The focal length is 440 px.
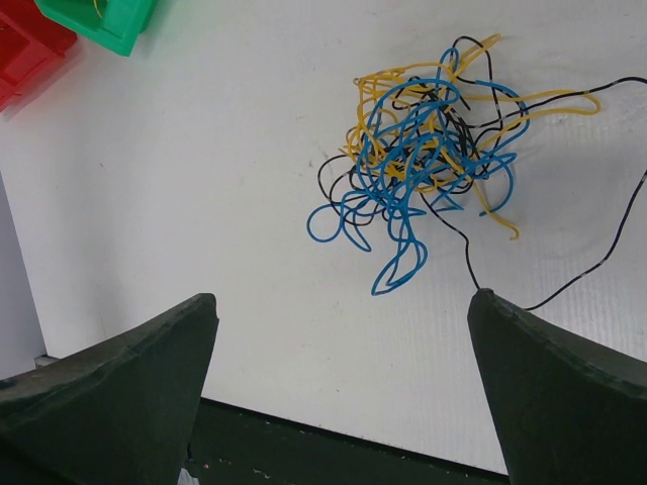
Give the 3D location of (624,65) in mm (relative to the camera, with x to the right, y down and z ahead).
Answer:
(153, -90, 213)

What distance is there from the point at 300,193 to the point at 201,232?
0.134 metres

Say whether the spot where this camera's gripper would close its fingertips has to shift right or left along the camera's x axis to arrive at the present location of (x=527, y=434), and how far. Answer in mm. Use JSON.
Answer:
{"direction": "right", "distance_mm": 42}

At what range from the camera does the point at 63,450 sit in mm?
70

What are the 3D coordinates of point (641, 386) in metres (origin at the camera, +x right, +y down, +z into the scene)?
(0.050, 0.022, 0.064)

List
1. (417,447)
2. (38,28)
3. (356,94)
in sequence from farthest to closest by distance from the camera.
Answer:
(38,28) > (417,447) > (356,94)

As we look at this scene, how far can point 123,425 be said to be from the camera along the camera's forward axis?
0.088 metres

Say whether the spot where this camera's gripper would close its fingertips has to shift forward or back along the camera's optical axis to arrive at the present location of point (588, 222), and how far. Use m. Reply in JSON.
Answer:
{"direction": "forward", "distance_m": 0.087}

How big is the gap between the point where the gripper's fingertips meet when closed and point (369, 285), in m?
0.186

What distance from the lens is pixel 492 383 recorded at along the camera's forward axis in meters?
0.123

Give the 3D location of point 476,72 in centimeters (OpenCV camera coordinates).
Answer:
(9.2, -10.2, 25.6)

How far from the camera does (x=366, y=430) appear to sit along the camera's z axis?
14.31 inches

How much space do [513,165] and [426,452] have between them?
8.88 inches

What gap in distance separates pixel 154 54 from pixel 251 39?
5.03 inches

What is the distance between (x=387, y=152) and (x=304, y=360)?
8.71 inches

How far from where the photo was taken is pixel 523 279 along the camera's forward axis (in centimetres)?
26.3

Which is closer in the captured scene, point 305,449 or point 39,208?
point 305,449

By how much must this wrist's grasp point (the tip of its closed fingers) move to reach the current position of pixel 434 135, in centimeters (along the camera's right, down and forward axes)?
(5.2, -7.5, 7.8)

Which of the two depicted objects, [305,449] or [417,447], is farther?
[305,449]

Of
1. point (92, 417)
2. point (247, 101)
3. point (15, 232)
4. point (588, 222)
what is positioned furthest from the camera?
point (15, 232)

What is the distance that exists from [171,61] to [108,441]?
40.2 centimetres

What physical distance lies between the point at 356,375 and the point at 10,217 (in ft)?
2.266

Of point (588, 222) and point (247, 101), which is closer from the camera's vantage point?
point (588, 222)

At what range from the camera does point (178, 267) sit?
471 millimetres

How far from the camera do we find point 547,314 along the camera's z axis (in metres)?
0.259

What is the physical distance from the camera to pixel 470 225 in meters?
0.276

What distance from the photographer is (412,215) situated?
0.295 metres
